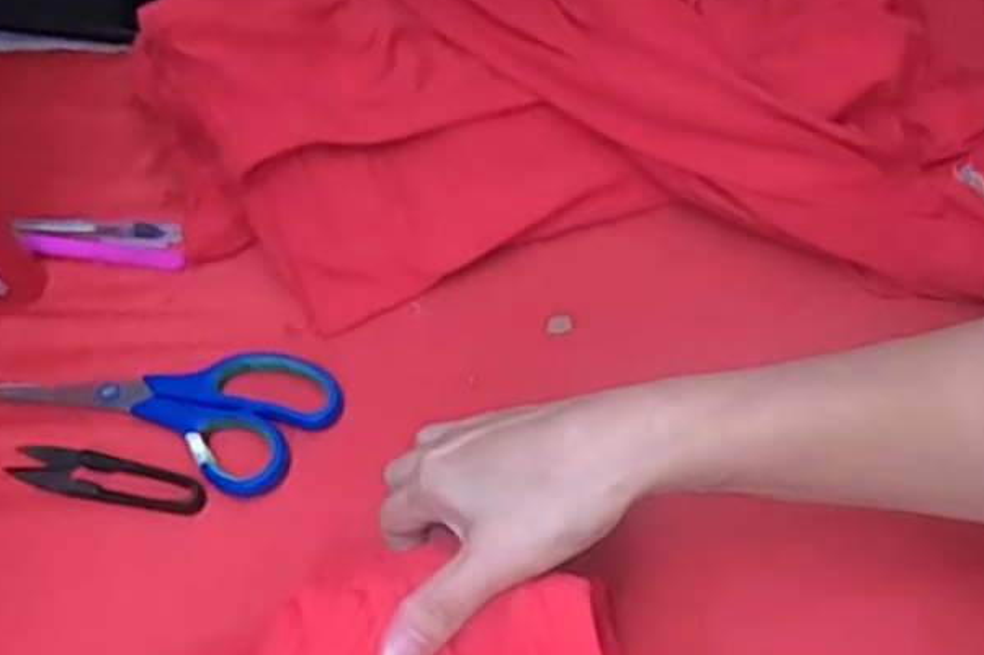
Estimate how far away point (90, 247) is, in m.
0.530
